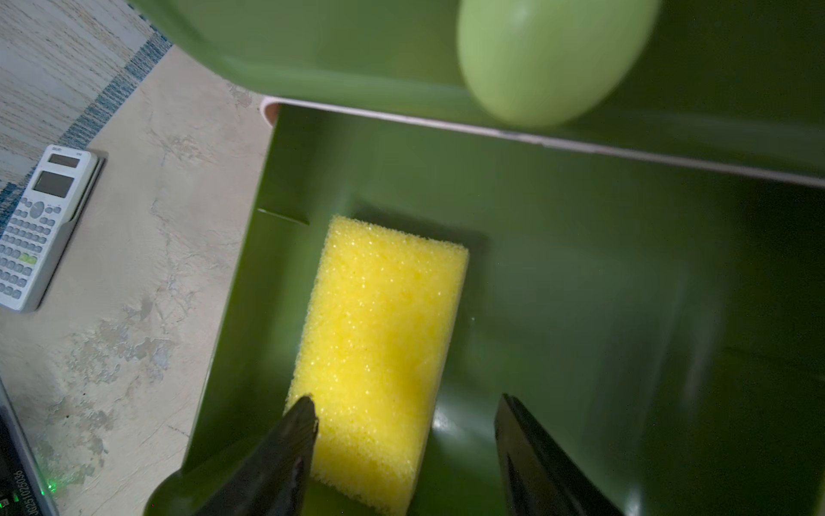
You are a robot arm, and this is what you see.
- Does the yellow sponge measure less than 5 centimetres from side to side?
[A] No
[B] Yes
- A
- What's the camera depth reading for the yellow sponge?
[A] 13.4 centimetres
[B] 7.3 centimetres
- A
